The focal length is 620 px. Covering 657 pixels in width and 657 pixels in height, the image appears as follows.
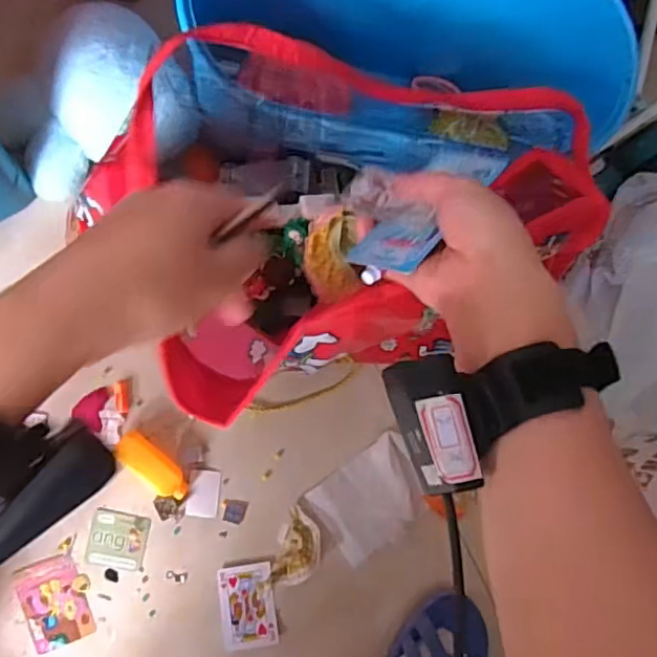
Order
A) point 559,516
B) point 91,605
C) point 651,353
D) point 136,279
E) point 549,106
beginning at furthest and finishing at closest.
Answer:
point 651,353 → point 91,605 → point 549,106 → point 559,516 → point 136,279

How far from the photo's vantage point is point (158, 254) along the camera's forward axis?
260 mm

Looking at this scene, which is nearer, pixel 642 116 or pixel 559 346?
pixel 559 346

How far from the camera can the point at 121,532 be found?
0.62m

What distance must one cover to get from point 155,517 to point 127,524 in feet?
0.10

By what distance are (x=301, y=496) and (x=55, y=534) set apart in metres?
0.26

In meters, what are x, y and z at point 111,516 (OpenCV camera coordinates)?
(-0.225, 0.195, 0.619)

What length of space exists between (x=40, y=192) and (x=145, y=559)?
1.295 feet

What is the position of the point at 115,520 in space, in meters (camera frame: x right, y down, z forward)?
(-0.221, 0.200, 0.620)

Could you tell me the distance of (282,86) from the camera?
66.5 centimetres

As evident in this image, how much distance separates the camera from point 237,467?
656 millimetres

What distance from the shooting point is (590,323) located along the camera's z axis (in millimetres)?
724

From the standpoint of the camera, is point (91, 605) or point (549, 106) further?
point (91, 605)

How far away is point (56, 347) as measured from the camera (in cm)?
22.5

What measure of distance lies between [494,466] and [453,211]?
0.15m

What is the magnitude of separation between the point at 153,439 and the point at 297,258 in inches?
9.75

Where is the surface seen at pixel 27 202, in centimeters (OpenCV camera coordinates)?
(-31.0, -12.9, 62.1)

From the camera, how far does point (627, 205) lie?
27.70 inches

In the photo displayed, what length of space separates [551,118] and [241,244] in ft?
1.16

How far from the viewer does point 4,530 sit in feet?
0.81

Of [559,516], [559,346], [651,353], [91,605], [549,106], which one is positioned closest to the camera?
[559,516]

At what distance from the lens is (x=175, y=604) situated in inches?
24.62
